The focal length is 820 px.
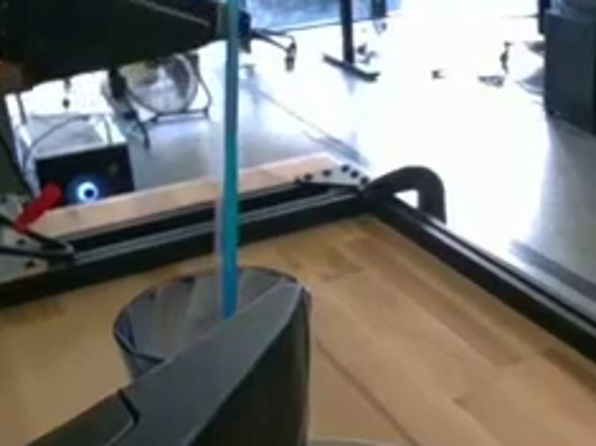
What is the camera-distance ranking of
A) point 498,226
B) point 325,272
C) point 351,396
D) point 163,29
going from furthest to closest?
point 498,226
point 325,272
point 351,396
point 163,29

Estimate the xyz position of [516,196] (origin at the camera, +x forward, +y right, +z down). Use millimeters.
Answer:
(2889, 788, -96)

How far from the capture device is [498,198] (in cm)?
290.5

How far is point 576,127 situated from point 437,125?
63.6cm

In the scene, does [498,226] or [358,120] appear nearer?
[498,226]

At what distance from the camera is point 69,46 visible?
37.9 centimetres

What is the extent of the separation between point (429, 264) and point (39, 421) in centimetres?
30.3

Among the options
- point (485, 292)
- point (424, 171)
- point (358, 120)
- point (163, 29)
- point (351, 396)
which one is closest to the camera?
point (163, 29)

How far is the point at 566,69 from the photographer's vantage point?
3.519m

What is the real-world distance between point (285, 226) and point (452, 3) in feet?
15.596

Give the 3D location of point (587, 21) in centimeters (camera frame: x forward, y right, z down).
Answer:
(335.1, 123.7, -86.4)

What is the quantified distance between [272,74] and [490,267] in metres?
4.303

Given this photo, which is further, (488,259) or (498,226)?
(498,226)

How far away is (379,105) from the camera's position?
160.73 inches

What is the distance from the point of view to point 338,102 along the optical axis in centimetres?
417.8

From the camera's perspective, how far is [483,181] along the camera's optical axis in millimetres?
3073

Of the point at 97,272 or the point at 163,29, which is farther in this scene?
the point at 97,272

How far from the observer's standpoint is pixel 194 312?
42.8cm

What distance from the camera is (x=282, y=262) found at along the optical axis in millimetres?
695

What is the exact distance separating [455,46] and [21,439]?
178.31 inches

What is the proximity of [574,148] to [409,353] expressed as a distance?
2981mm

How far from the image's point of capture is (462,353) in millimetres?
541

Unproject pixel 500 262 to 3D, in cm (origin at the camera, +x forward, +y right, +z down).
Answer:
(62.0, 15.7, 3.0)
